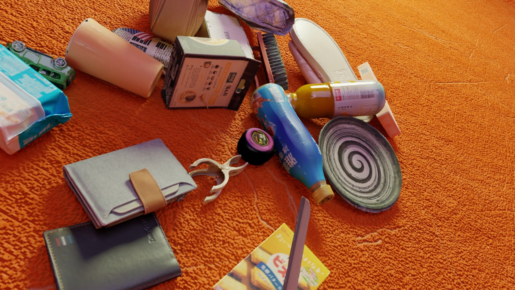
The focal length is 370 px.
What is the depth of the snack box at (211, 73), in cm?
58.2
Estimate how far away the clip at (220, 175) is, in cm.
51.6
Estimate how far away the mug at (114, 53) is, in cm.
55.7
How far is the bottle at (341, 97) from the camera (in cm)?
68.7
